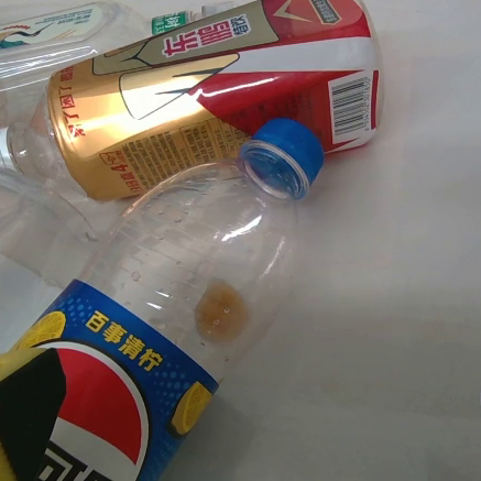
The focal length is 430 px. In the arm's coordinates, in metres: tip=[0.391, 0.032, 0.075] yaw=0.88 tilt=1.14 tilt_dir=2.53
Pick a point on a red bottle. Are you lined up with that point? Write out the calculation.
Red bottle: pixel (236, 74)
Going straight down, the gripper lands at: (301, 435)
Offset right in the image ≈ -0.015 m
Offset up in the image ≈ 0.117 m
Image right, in the arm's axes = (cos(yaw), sin(yaw)) = (cos(0.88), sin(0.88)) = (0.637, 0.771)
Image up, in the arm's axes = (-sin(yaw), cos(yaw)) = (-0.771, 0.637)
Move = offset right * image right + offset up * image up = -0.015 * (0.637, 0.771) + 0.117 * (-0.771, 0.637) = (-0.100, 0.063) m
Target = tip + move = (0.391, 0.032) + (-0.100, 0.063) = (0.291, 0.095) m
Length of the move = sqrt((-0.100)^2 + 0.063^2) = 0.118 m
Lined up (within 0.02 m)? 0.118 >= 0.02, so no
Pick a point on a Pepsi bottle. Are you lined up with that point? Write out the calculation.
Pepsi bottle: pixel (164, 327)
Going straight down, the gripper lands at: (301, 435)
Offset right in the image ≈ -0.032 m
Offset up in the image ≈ 0.019 m
Image right, in the arm's axes = (cos(yaw), sin(yaw)) = (cos(0.88), sin(0.88)) = (0.637, 0.771)
Image up, in the arm's axes = (-sin(yaw), cos(yaw)) = (-0.771, 0.637)
Move = offset right * image right + offset up * image up = -0.032 * (0.637, 0.771) + 0.019 * (-0.771, 0.637) = (-0.035, -0.013) m
Target = tip + move = (0.391, 0.032) + (-0.035, -0.013) = (0.356, 0.019) m
Length of the move = sqrt((-0.035)^2 + (-0.013)^2) = 0.037 m
Lined up (within 0.02 m)? 0.037 >= 0.02, so no
